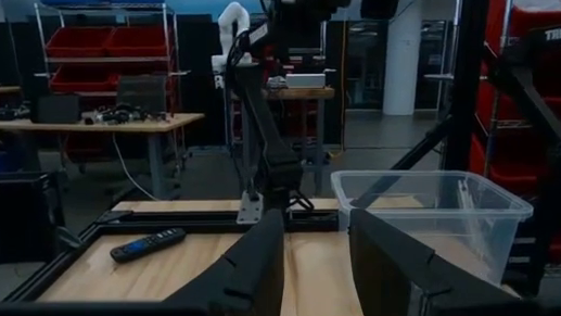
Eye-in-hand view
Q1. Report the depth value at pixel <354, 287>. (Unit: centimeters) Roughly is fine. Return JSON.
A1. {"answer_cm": 54}

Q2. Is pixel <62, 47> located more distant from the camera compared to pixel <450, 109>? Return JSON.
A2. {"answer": true}

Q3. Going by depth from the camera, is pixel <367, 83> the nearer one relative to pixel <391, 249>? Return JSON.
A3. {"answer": false}

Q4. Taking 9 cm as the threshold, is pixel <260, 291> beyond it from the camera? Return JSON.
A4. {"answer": false}

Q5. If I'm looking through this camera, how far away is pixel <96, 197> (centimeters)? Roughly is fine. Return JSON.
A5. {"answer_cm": 308}

